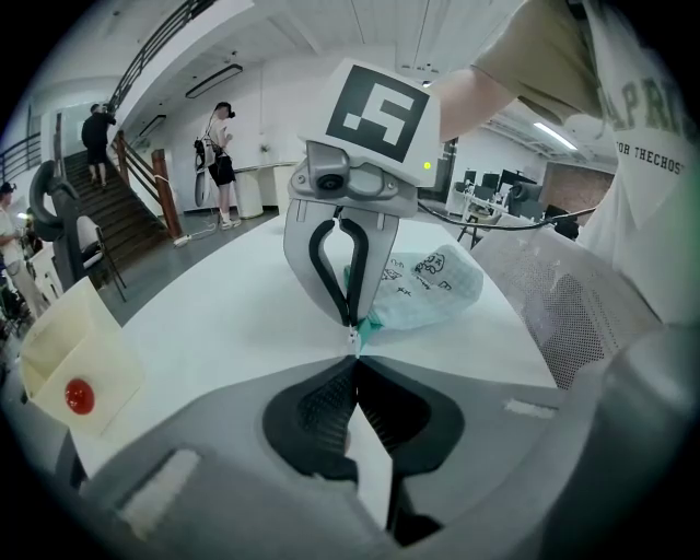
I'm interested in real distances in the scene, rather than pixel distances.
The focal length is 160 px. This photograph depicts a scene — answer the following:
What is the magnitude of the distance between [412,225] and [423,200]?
4.845 m

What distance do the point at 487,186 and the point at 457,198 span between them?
164.9 centimetres

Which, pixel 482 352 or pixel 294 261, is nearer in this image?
pixel 294 261

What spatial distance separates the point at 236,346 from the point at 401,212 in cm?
21.1

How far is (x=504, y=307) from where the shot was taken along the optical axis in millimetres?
208

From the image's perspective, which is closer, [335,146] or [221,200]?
[335,146]

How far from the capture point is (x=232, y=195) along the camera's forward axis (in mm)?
2510

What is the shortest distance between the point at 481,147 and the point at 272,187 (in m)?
5.232

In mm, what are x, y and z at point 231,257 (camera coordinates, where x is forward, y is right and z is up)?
(297, -252, 38)

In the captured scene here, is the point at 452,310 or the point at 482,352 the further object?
the point at 452,310

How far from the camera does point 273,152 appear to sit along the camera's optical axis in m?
2.055

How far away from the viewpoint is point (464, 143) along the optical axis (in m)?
3.220

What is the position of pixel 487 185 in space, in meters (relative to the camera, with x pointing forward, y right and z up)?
(2.410, 2.590, 1.743)

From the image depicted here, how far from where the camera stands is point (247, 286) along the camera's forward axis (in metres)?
0.231

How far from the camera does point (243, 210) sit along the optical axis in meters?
2.167

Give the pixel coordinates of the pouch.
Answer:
(438,288)

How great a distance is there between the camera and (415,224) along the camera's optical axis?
539 mm

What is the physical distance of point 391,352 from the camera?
0.512ft
